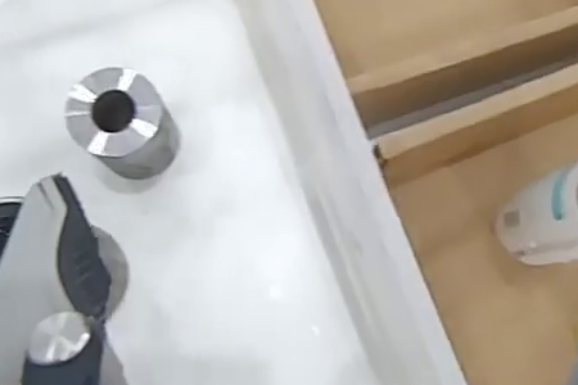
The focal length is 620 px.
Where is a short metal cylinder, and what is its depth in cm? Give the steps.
Pixel: (117, 117)
Edge pixels: (93, 154), (157, 90)
Size in pixels = sqrt((157 - 93)^2 + (154 - 90)^2) = 91 px
Physical size: about 3.6 cm
Distance from the camera = focal length * physical size / size in pixels = 620 * 3.6 / 91 = 24.5 cm
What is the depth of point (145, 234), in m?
0.287
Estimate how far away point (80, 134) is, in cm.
24.5
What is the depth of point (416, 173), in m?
0.297
